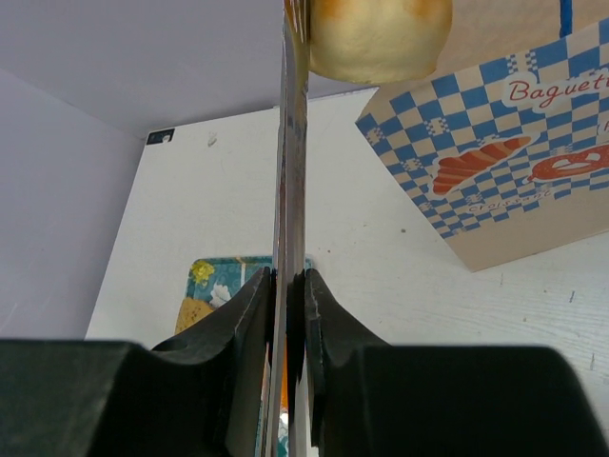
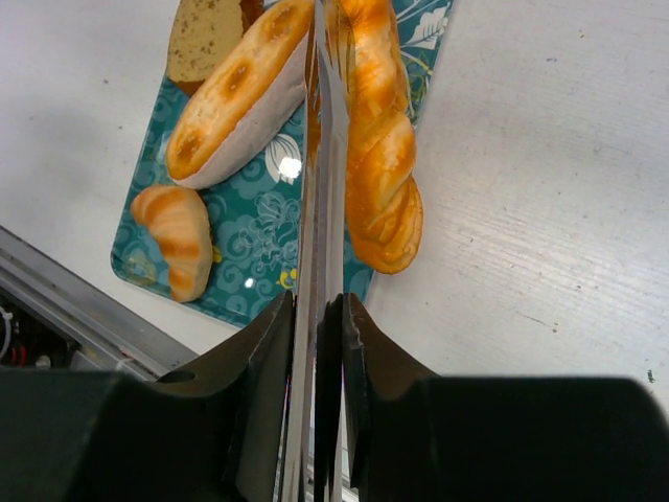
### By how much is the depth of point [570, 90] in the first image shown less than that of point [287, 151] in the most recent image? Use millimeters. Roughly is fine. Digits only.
181

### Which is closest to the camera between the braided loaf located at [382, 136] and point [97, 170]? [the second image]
braided loaf located at [382, 136]

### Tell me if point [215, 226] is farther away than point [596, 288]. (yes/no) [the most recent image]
Yes.

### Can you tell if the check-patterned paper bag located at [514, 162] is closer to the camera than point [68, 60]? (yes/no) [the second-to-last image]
Yes.

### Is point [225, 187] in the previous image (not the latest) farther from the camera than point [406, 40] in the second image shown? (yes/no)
Yes.

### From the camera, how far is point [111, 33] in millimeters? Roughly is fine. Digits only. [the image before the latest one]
587

